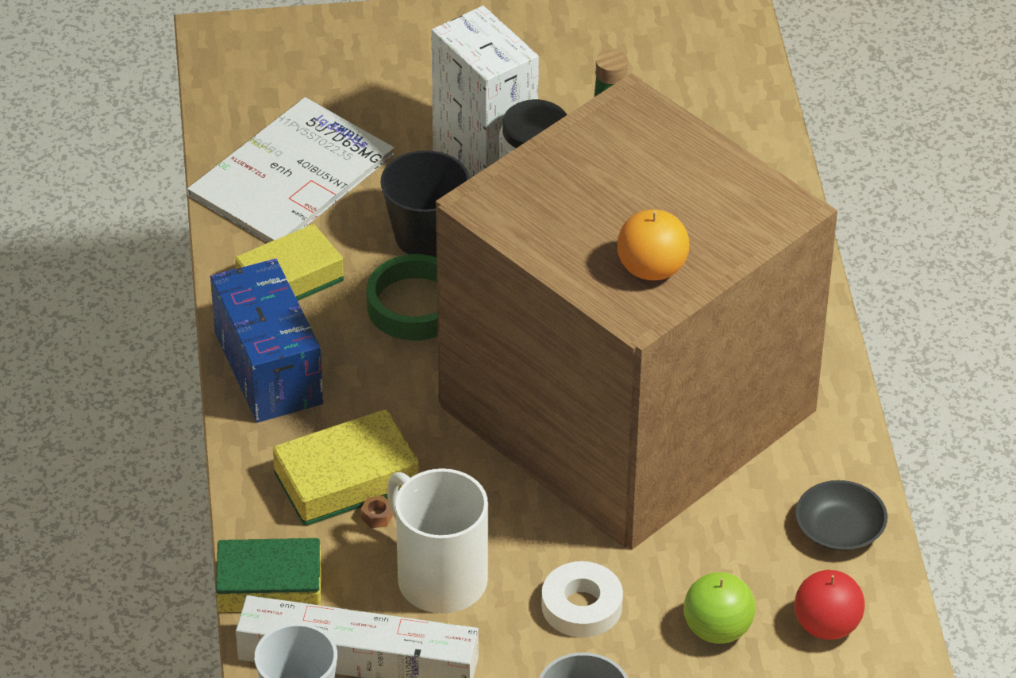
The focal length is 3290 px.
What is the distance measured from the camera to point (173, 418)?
4.024m

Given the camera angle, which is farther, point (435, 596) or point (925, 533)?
point (925, 533)

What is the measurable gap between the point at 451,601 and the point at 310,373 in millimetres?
282

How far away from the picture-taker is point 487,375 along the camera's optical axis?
298.2cm

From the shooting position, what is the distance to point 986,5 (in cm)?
457.7

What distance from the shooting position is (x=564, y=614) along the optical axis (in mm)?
2881

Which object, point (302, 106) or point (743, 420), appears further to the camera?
point (302, 106)

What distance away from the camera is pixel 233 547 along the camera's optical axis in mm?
2916

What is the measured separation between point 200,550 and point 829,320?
3.336ft

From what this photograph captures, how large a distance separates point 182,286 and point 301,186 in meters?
0.937

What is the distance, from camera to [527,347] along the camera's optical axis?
2.904 meters

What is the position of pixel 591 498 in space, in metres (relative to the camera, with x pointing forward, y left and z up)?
(2.958, -0.075, -0.144)

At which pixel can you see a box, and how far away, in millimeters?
[367, 640], 2832 millimeters

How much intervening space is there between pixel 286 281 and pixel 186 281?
3.688ft

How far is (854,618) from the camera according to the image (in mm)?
2858

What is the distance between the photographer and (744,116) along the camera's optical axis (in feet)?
11.041

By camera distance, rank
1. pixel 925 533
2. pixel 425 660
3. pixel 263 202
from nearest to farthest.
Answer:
pixel 425 660 → pixel 263 202 → pixel 925 533

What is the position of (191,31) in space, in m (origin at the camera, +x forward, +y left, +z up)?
(3.454, 0.332, 0.323)
